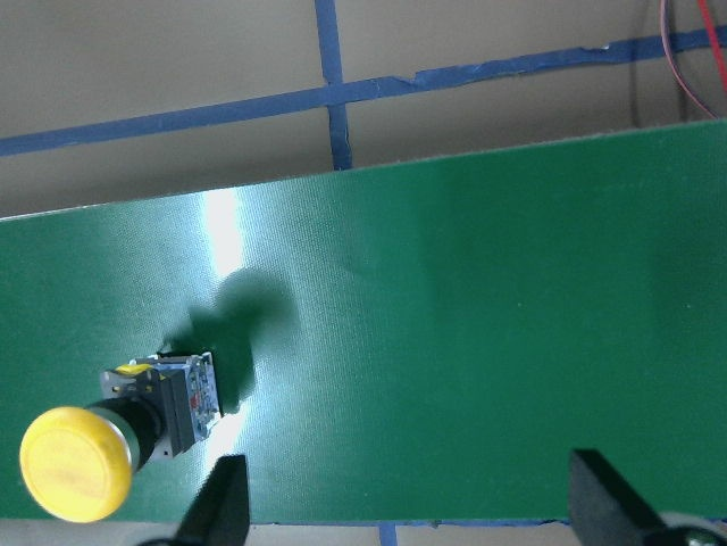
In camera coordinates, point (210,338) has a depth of 0.231 m.
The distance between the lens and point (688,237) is 0.188 m.
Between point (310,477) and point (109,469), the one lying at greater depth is point (310,477).
